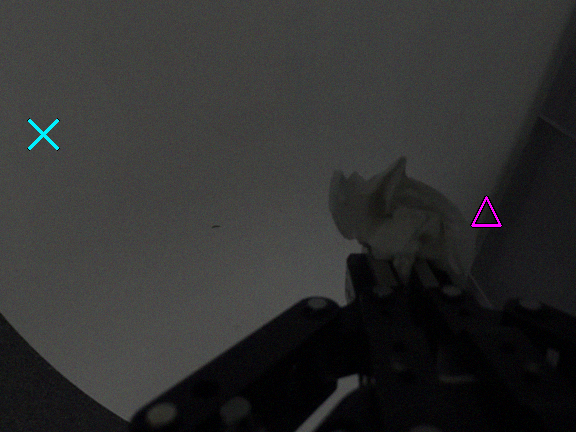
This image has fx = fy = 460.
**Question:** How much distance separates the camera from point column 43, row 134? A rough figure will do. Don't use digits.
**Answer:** Thirty-four centimetres

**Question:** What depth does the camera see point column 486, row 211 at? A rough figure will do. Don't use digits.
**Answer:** Forty-two centimetres

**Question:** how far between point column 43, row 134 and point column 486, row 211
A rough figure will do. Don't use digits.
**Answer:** Thirty-eight centimetres

